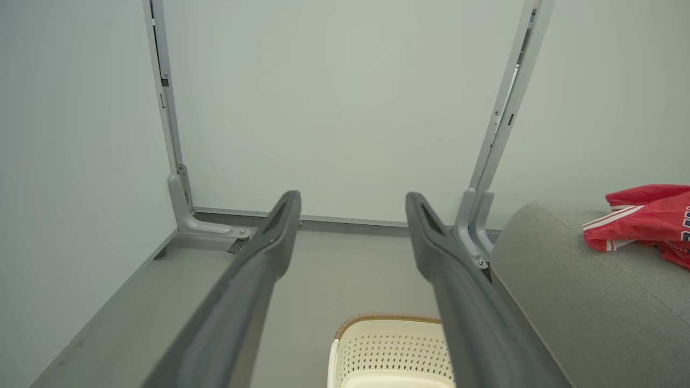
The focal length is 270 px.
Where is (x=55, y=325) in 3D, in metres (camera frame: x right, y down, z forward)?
(-0.499, 0.242, 0.419)

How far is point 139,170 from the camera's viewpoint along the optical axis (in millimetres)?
603

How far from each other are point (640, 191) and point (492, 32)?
20.21 inches

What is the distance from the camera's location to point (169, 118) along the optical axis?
0.75 meters

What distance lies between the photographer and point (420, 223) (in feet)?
0.29

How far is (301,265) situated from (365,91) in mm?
555

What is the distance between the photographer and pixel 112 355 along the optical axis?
52.3cm

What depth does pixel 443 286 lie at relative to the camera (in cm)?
7.2

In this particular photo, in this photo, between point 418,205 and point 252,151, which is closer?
point 418,205

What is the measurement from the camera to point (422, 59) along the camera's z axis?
28.77 inches

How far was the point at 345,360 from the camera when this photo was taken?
19.80 inches

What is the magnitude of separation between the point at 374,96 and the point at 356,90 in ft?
0.18

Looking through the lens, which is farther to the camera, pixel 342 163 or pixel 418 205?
pixel 342 163

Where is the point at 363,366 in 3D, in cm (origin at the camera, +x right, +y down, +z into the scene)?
(3.7, 37.2, 53.4)

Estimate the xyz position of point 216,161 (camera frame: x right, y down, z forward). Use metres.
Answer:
(-0.406, -0.077, 0.832)

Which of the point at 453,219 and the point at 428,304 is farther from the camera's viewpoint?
the point at 453,219

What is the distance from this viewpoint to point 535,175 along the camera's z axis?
2.928ft

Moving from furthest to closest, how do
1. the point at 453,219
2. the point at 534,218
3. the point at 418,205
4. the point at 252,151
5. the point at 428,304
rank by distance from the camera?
the point at 453,219, the point at 252,151, the point at 428,304, the point at 534,218, the point at 418,205

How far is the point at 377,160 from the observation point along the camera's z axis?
853 mm

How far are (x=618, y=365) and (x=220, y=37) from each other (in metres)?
1.05

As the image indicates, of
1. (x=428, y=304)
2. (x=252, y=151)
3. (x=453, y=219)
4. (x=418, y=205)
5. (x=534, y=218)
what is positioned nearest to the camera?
(x=418, y=205)

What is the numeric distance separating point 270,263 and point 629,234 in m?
0.62

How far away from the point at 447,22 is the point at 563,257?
628 millimetres
